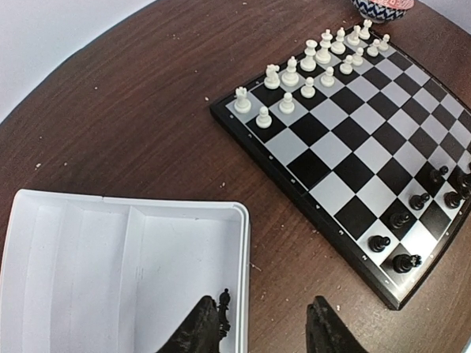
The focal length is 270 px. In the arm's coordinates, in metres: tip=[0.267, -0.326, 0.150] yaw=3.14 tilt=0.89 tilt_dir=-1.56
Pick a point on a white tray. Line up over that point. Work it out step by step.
White tray: pixel (104, 274)
Going straight down, the gripper lands at: (264, 300)
Gap right in the picture ≈ -0.158 m
Gap up in the picture ≈ 0.012 m
Picture right, in the arm's axes = (cos(yaw), sin(yaw)) = (cos(3.14), sin(3.14)) = (-1.000, 0.002)
Picture up, in the arm's axes = (-sin(yaw), cos(yaw)) = (-0.002, -1.000)
Move = gap right × picture right + gap up × picture up = -0.158 × (-1.000, 0.002) + 0.012 × (-0.002, -1.000) = (0.158, -0.012) m
New position = tip + move = (0.267, -0.326) + (0.158, -0.012) = (0.425, -0.338) m
Length of the move = √(0.158² + (-0.012)²) = 0.158 m
Already lined up (within 0.02 m)? 0.158 ≥ 0.02, so no
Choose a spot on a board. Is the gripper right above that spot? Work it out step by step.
Board: pixel (357, 149)
Going straight down, the gripper lands at: (264, 300)
Gap right in the picture ≈ 0.095 m
Gap up in the picture ≈ 0.142 m
Picture right, in the arm's axes = (cos(yaw), sin(yaw)) = (cos(3.14), sin(3.14)) = (-1.000, 0.002)
Picture up, in the arm's axes = (-sin(yaw), cos(yaw)) = (-0.002, -1.000)
Move = gap right × picture right + gap up × picture up = 0.095 × (-1.000, 0.002) + 0.142 × (-0.002, -1.000) = (-0.095, -0.142) m
New position = tip + move = (0.267, -0.326) + (-0.095, -0.142) = (0.172, -0.468) m
Length of the move = √((-0.095)² + (-0.142)²) = 0.171 m
Lined up (within 0.02 m)? 0.171 ≥ 0.02, so no
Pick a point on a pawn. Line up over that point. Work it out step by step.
Pawn: pixel (264, 120)
Going straight down, the gripper lands at: (264, 300)
Gap right in the picture ≈ 0.000 m
Gap up in the picture ≈ 0.170 m
Picture right, in the arm's axes = (cos(yaw), sin(yaw)) = (cos(3.14), sin(3.14)) = (-1.000, 0.002)
Picture up, in the arm's axes = (-sin(yaw), cos(yaw)) = (-0.002, -1.000)
Move = gap right × picture right + gap up × picture up = 0.000 × (-1.000, 0.002) + 0.170 × (-0.002, -1.000) = (0.000, -0.170) m
New position = tip + move = (0.267, -0.326) + (0.000, -0.170) = (0.267, -0.496) m
Length of the move = √(0.000² + (-0.170)²) = 0.170 m
Already lined up (within 0.02 m)? 0.170 ≥ 0.02, so no
